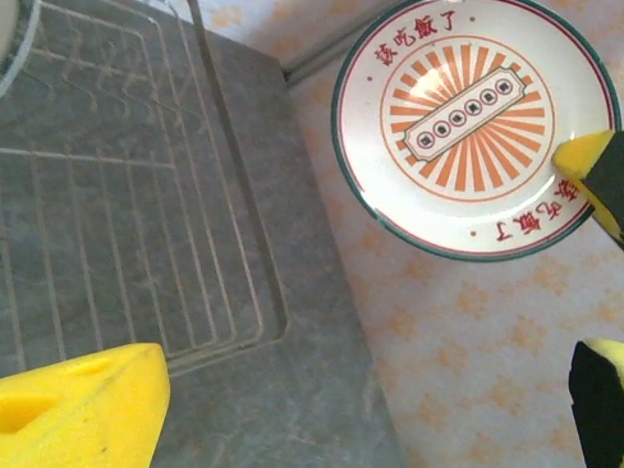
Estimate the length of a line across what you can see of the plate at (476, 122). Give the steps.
Physical size ≈ 14.4 cm
Edges: (338, 79), (553, 150)
Apparent size = √((553 − 338)² + (150 − 79)²) = 226 px
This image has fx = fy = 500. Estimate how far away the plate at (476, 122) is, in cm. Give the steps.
Depth = focal length × physical size ÷ apparent size = 500 × 14.4 ÷ 226 = 31.9 cm
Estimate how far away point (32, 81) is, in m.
0.476
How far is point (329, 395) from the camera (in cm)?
64.8
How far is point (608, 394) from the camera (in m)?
0.078
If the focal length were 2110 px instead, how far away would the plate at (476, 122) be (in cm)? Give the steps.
Depth = focal length × physical size ÷ apparent size = 2110 × 14.4 ÷ 226 = 134.4 cm
